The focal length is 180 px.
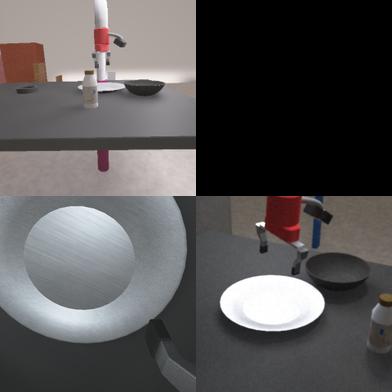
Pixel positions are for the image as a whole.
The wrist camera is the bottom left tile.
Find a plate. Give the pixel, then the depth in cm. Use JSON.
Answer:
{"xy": [80, 261], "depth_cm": 22.1}

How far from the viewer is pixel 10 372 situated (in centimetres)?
36.9

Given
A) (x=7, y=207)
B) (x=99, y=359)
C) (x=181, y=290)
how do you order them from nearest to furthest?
(x=7, y=207) < (x=181, y=290) < (x=99, y=359)

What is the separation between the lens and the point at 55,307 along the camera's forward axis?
26.0 centimetres

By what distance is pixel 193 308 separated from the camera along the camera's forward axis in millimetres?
263

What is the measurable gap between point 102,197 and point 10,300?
176mm

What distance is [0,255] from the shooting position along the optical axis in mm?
208

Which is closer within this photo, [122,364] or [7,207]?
[7,207]

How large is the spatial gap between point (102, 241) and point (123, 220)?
0.104 ft

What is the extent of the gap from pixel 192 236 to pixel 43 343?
0.919 ft

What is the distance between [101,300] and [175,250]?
0.113m

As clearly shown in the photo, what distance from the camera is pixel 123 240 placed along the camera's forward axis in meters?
0.206

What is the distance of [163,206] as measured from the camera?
0.171 metres

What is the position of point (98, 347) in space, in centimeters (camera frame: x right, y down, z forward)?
(0.1, 9.6, 31.7)

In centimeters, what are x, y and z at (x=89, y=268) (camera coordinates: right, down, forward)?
(-1.0, -3.3, 22.6)

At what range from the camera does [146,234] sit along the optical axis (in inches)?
7.72

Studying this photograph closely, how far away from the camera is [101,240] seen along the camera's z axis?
8.11 inches

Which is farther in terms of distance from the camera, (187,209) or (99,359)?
(99,359)
